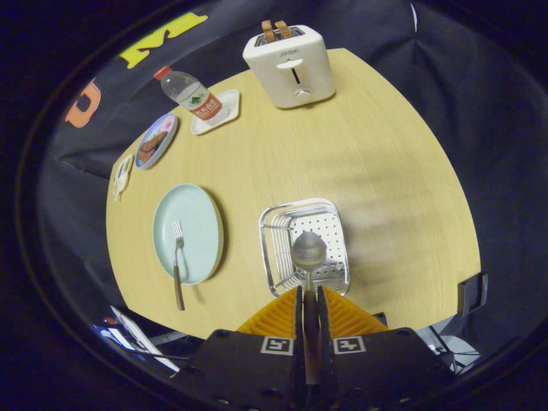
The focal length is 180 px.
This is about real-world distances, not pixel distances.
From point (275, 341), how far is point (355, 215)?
0.22 meters

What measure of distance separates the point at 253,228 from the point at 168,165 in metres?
0.33

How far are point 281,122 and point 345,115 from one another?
0.401ft

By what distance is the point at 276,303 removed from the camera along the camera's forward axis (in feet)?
0.35

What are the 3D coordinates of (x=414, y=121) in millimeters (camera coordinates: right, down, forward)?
(243, -182, 227)

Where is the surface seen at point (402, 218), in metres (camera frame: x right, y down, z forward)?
(0.176, 0.021, 0.209)

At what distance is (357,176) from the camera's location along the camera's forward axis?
0.25 meters

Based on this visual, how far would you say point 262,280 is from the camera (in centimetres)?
26.1

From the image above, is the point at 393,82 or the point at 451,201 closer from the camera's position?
the point at 451,201

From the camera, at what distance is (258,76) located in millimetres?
225

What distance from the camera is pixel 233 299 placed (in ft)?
0.89

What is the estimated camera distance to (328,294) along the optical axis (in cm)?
11.2

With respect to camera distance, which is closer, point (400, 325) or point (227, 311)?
point (400, 325)

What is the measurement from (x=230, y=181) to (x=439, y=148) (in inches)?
15.03

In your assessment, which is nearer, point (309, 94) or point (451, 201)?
point (451, 201)

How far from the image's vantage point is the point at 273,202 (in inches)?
11.27

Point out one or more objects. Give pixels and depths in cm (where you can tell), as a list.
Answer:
- wire cutlery holder [278, 217]
- fork [177, 257]: 33.0 cm
- spoon [309, 251]
- plate [198, 211]: 33.0 cm

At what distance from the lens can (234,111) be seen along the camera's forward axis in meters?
0.37
